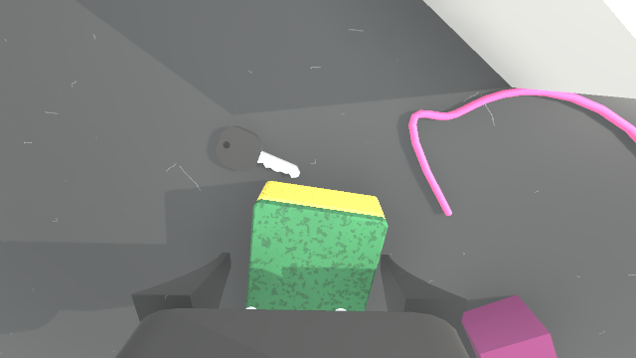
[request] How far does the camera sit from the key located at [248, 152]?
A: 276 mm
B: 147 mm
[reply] B: 147 mm
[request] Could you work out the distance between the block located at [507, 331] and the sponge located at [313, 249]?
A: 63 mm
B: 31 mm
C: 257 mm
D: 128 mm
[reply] D: 128 mm
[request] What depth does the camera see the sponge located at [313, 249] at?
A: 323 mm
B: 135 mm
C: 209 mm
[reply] B: 135 mm
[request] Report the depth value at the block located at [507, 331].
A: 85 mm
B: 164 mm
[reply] B: 164 mm
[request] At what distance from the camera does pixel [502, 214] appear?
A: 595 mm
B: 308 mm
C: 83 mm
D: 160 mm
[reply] D: 160 mm
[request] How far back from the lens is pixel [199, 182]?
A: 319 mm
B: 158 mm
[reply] B: 158 mm
